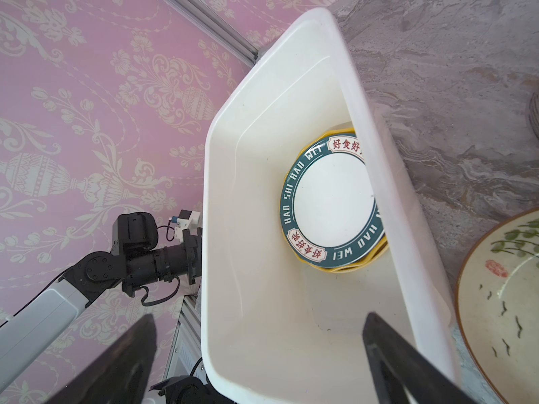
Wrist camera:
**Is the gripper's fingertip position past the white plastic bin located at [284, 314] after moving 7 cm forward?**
No.

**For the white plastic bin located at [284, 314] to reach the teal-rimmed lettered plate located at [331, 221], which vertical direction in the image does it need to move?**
Up.

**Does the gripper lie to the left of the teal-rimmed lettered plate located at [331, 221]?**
Yes.

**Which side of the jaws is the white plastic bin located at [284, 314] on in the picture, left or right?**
Right.

